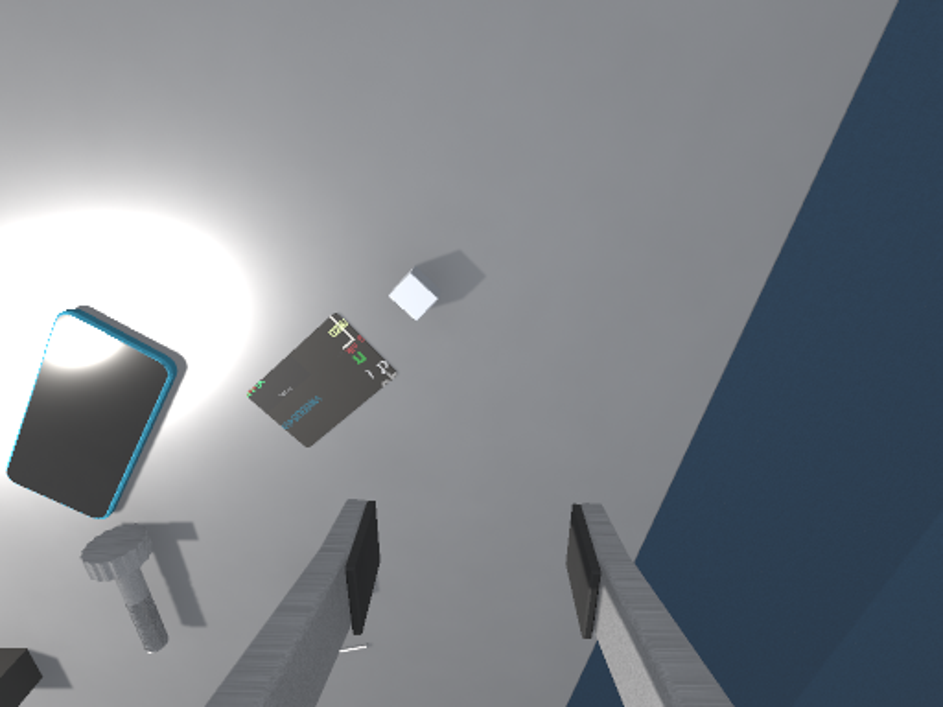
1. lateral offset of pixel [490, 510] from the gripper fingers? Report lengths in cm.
right: 1.1
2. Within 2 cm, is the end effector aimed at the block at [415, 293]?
nope
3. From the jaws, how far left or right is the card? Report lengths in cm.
left: 9.8
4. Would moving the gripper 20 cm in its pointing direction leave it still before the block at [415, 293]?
nope
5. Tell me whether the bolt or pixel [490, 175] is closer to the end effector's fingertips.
pixel [490, 175]
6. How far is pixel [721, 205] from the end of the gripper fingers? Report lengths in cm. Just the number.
22.4
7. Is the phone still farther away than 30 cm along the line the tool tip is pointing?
nope
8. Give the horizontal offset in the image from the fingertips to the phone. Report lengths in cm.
left: 24.7
